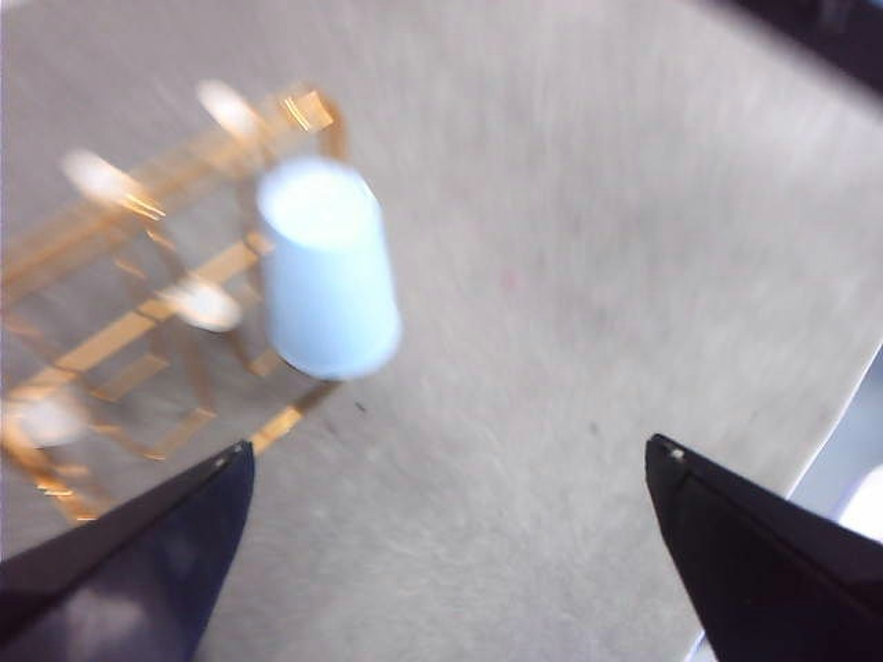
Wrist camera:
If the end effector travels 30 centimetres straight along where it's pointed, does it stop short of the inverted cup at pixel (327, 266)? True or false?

False.

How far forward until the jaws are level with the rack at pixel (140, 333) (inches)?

About 11.6 inches.

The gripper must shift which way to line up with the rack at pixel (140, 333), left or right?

Left.

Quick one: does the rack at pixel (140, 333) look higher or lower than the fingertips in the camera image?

Higher.

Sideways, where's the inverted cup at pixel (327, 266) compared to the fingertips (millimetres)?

64 millimetres left.

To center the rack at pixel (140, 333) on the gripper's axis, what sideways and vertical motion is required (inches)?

8.5 inches left and 3.2 inches down.

